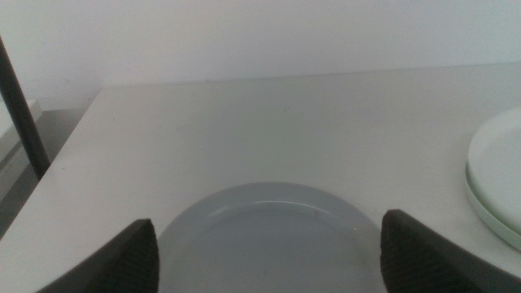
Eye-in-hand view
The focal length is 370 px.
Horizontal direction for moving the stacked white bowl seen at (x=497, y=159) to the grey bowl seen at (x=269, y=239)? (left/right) left
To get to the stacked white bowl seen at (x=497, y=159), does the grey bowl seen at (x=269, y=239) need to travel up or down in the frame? up
